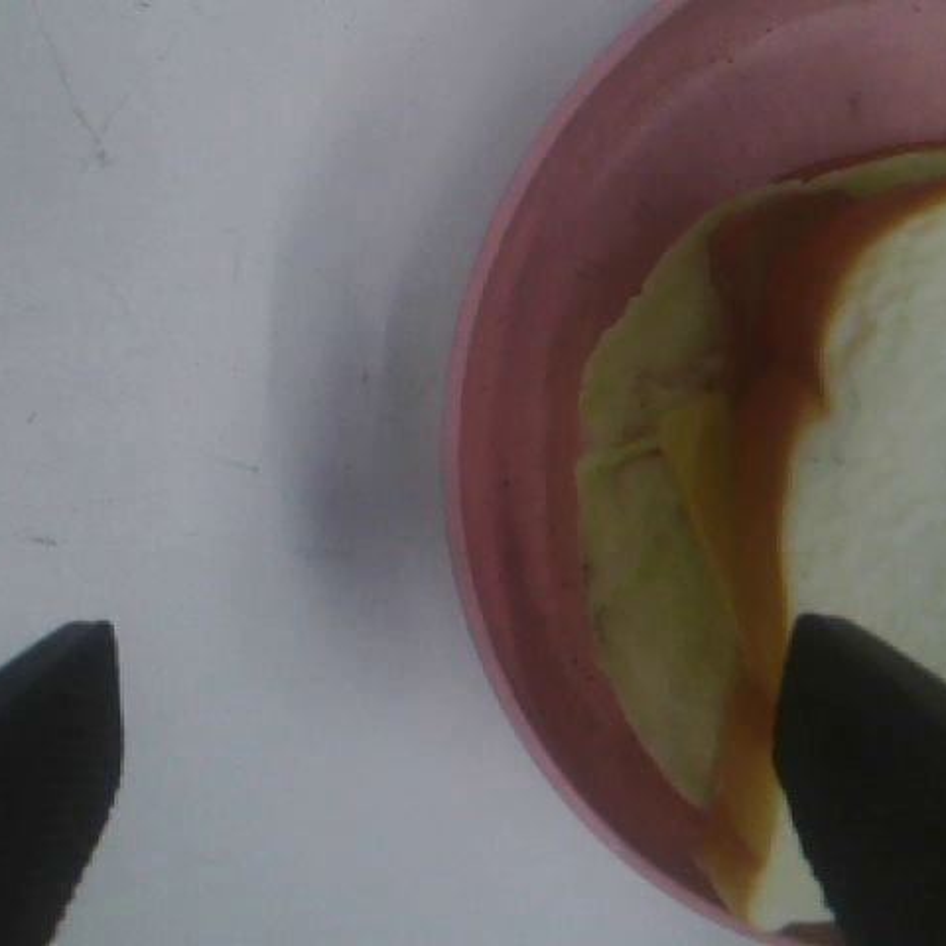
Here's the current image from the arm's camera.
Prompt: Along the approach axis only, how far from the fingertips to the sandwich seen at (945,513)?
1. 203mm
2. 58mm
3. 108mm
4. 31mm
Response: 2

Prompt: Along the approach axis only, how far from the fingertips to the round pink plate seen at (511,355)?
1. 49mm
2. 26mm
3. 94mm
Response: 3

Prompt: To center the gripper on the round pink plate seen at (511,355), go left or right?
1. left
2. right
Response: 2

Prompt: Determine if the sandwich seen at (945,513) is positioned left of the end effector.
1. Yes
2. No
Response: 2

